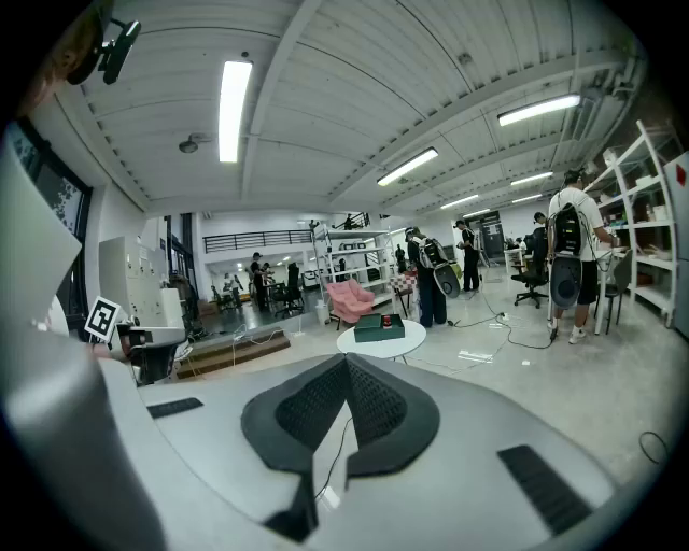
Is the spot at <382, 191> further away from the camera than the spot at <266, 172>? Yes
Which of these two is further from the camera: the box @ <377, 328>, the spot at <295, 135>? Looks like the spot at <295, 135>.
I'd like the distance from the camera to the spot at <228, 359>. It's roughly 1.92 meters from the lens.
Depth to the spot at <312, 160>, please. About 2.40 meters from the camera.
Compute the norm of the vector from the box @ <377, 328> to the spot at <228, 359>. Just about 2.41 meters.
Depth reading at the spot at <435, 255>? 1.98 meters from the camera.
